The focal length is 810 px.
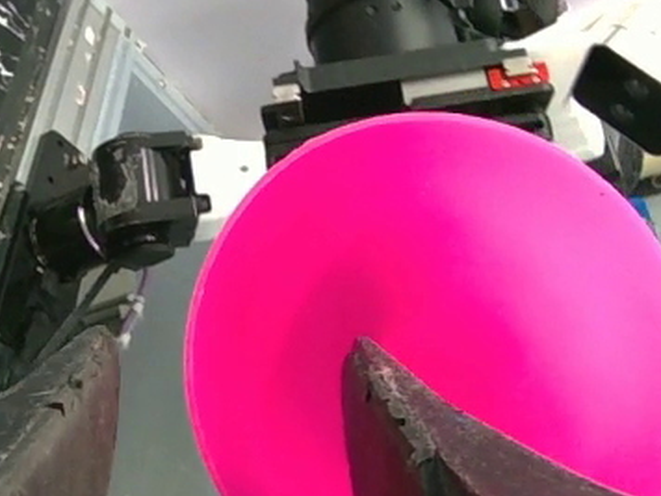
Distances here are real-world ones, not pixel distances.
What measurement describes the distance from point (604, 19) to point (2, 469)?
26.9cm

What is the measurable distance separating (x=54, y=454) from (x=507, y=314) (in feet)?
0.331

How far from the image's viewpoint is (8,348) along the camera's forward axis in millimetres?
551

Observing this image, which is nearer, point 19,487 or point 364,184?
point 19,487

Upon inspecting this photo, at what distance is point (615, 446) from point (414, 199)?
60 millimetres

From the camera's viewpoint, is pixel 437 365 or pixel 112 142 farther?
pixel 112 142

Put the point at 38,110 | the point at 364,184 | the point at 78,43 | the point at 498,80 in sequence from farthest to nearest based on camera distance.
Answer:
the point at 78,43
the point at 38,110
the point at 498,80
the point at 364,184

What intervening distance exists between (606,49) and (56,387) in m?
0.241

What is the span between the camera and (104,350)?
0.124 meters

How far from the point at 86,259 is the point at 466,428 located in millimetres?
526

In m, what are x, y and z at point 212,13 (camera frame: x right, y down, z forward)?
(-0.120, -0.236, 0.800)

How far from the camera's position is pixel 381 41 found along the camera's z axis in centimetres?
29.9

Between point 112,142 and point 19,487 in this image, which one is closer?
point 19,487

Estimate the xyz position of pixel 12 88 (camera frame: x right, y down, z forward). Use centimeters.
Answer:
(-26.3, -13.2, 63.6)

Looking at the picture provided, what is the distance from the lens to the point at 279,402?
15.1cm

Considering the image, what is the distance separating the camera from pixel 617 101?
11.92 inches

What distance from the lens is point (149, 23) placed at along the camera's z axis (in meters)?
0.802

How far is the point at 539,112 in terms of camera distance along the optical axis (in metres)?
0.288

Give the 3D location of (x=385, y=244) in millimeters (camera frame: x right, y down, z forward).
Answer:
(10, -1, 163)

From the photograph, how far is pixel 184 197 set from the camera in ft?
1.759

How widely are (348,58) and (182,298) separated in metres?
0.497

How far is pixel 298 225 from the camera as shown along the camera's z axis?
0.161m

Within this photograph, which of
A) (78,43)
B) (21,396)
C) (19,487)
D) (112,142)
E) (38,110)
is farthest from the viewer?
(78,43)
